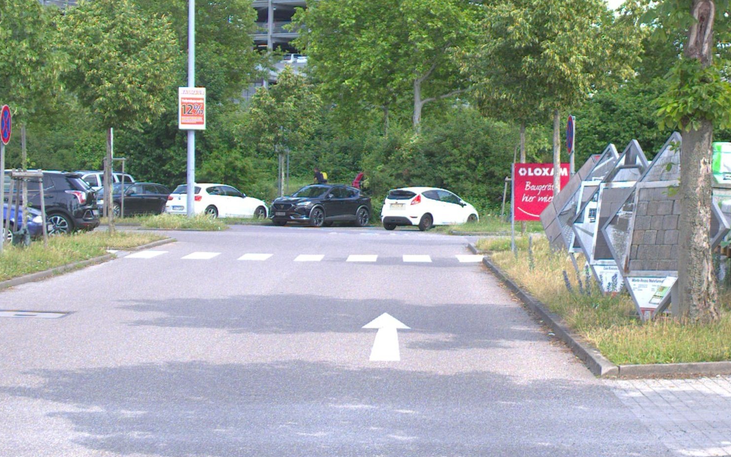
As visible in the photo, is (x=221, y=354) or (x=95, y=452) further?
(x=221, y=354)

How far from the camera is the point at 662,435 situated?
996 cm

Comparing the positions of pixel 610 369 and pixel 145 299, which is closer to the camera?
pixel 610 369

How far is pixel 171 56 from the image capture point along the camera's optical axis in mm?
35427

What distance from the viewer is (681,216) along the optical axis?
1574 cm

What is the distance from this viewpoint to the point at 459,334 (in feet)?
53.6

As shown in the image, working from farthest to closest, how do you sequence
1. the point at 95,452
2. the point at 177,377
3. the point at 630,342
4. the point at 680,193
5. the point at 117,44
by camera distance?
the point at 117,44, the point at 680,193, the point at 630,342, the point at 177,377, the point at 95,452

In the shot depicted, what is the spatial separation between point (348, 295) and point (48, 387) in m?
9.58

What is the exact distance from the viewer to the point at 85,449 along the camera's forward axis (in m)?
9.48

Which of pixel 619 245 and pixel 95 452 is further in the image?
pixel 619 245

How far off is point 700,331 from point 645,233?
2.41 m

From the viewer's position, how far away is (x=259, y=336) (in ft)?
52.0

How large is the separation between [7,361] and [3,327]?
117 inches

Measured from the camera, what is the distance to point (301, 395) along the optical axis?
11659 millimetres

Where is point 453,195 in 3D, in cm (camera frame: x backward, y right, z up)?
(-5636, 293, 111)

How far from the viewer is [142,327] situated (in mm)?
16725

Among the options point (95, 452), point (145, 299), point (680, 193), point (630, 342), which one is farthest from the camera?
point (145, 299)

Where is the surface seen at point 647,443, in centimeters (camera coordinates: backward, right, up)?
(-976, 162, -123)

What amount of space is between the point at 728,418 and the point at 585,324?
5.17 meters

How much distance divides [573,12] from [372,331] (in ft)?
37.0

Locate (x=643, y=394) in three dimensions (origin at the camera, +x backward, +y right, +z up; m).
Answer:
(-11.74, 1.93, -1.15)

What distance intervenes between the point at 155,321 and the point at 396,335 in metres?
2.80

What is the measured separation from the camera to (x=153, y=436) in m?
9.92
